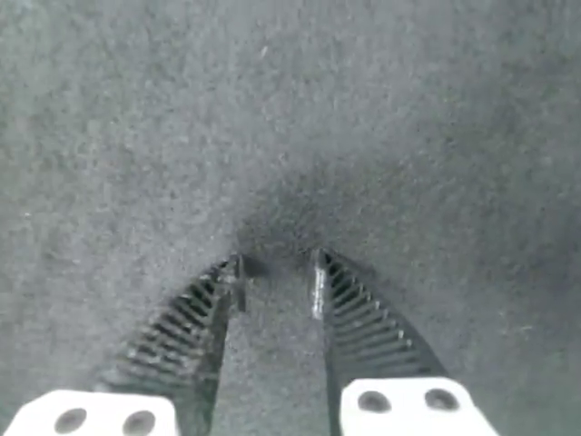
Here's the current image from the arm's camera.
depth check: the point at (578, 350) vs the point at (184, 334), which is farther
Probably the point at (578, 350).
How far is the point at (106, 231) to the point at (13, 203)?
Around 2.8 centimetres, point to point.
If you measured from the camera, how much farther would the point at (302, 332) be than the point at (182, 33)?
The point at (302, 332) is 2.7 centimetres farther back.
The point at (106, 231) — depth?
Its depth is about 12.0 centimetres.
